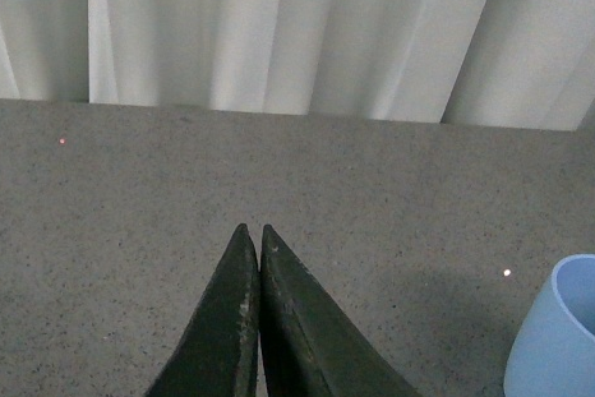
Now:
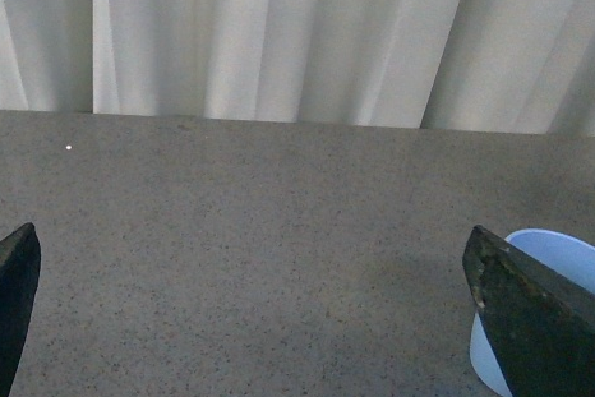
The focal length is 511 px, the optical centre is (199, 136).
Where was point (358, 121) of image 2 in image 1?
[374, 115]
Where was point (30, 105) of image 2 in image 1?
[21, 93]
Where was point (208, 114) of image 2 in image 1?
[213, 105]
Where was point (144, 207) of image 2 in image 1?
[143, 210]
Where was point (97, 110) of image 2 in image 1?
[94, 99]
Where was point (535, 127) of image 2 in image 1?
[567, 121]
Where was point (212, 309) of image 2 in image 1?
hidden
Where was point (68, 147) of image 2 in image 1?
[61, 140]
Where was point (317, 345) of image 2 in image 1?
hidden
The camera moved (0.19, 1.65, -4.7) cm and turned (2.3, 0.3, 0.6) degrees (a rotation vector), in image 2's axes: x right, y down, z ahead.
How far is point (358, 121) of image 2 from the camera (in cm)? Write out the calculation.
Same point in image 1: (374, 115)
Lens distortion: small
Without the rotation = (374, 115) rotated by (-2.3, -0.3, -0.6) degrees = (371, 134)
Parallax in x = 371 − 358 = 13 px
Pixels from centre = 371 − 199 = 172 px
Depth = (focal length × move right − pixels from centre × move ahead) / parallax = (511 × 0.19 − 172 × (-4.7)) / 13 = (97.09 − (-808.4)) / 13 = 905.49 / 13 = 69.7 cm
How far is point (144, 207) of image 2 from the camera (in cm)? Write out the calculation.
Same point in image 1: (143, 210)
Lens distortion: small
Without the rotation = (143, 210) rotated by (-2.3, -0.3, -0.6) degrees = (141, 232)
Parallax in y = 232 − 207 = 25 px
Pixels from centre = 232 − 136 = 96 px
Depth = (focal length × move down − pixels from centre × move ahead) / parallax = (511 × 1.65 − 96 × (-4.7)) / 25 = (843.15 − (-451.2)) / 25 = 1294.35 / 25 = 51.8 cm
